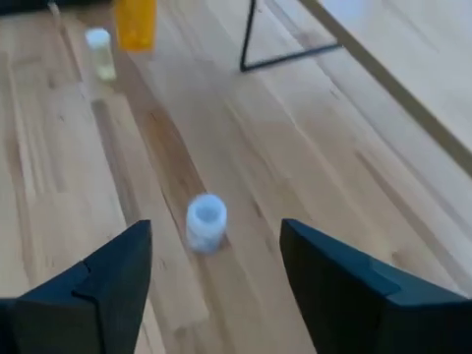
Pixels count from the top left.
### Where would the white round cap @ column 98, row 37 land, top or bottom, once the image is given a quarter-turn counterclockwise?
Bottom

### Shifting the gripper to the camera's right: is that moving closer to the orange bottle @ column 133, row 33?
No

### If someone wants to set a spoon beside the orange bottle @ column 133, row 33 on the same side as the gripper, which side, left or right, in the camera's view should they use?
Right

